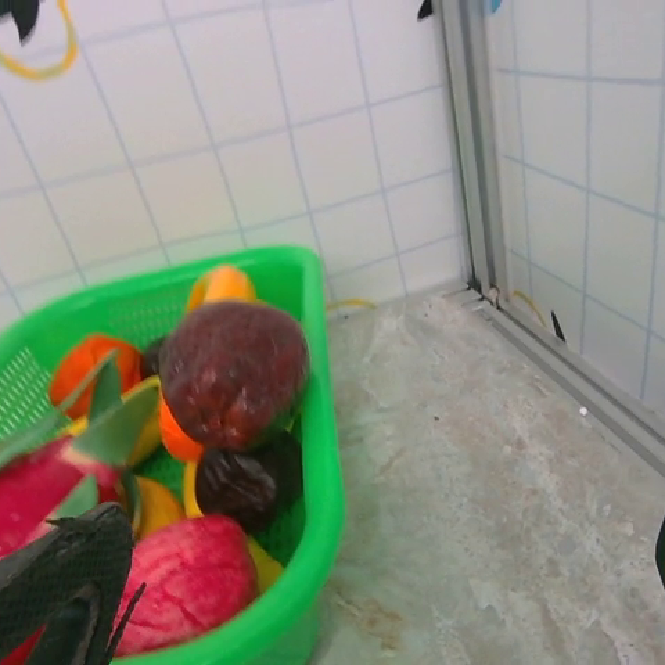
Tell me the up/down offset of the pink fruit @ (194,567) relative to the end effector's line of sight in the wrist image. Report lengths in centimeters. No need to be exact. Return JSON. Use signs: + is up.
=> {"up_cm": -11}
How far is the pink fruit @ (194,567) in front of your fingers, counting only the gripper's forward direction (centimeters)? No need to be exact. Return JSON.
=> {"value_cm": 8}
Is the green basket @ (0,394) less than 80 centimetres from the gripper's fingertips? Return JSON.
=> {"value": true}
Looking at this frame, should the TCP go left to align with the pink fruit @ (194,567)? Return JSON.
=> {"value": true}
